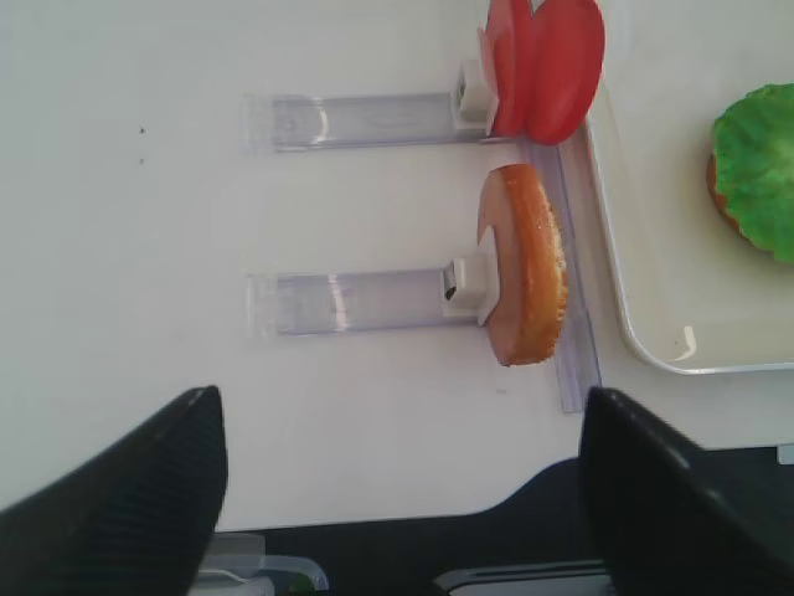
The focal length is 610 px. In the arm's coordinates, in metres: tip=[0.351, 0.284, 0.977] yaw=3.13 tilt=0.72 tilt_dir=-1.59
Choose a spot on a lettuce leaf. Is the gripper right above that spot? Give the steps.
Lettuce leaf: pixel (753, 133)
Where the gripper would land: (395, 459)
Offset right in the image ≈ 0.209 m
Offset up in the image ≈ 0.178 m
Image right, in the arm's axes = (cos(yaw), sin(yaw)) = (cos(3.13), sin(3.13)) = (-1.000, 0.012)
Image up, in the arm's axes = (-sin(yaw), cos(yaw)) = (-0.012, -1.000)
Move = offset right × image right + offset up × image up = 0.209 × (-1.000, 0.012) + 0.178 × (-0.012, -1.000) = (-0.211, -0.175) m
Target = tip + move = (0.351, 0.284) + (-0.211, -0.175) = (0.140, 0.109) m
Distance to move = √((-0.211)² + (-0.175)²) = 0.274 m
Lined up (within 0.02 m)? 0.274 ≥ 0.02, so no
